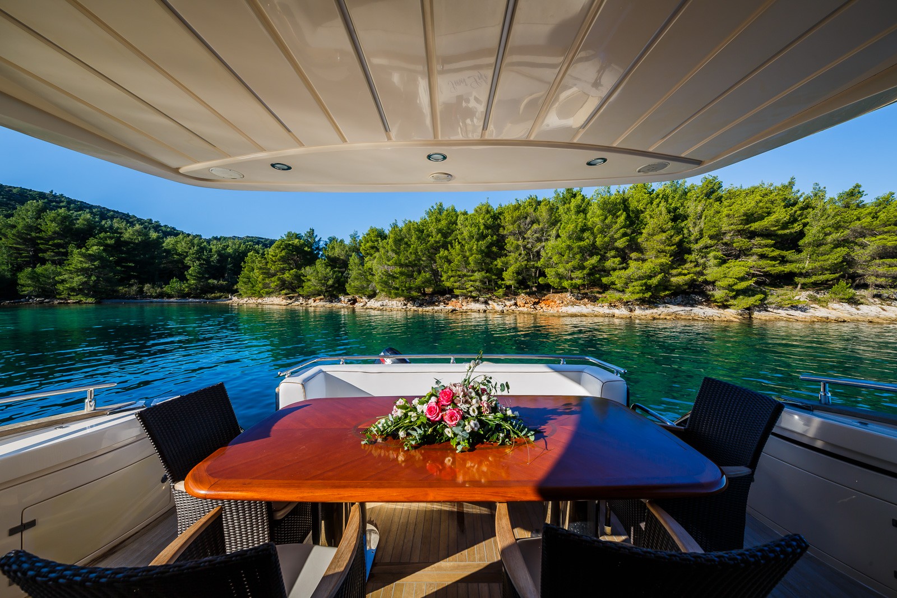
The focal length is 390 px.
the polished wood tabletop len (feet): 5.1
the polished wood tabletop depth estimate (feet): 3.6
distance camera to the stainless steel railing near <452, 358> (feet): 7.1
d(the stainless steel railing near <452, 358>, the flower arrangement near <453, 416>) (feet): 3.1
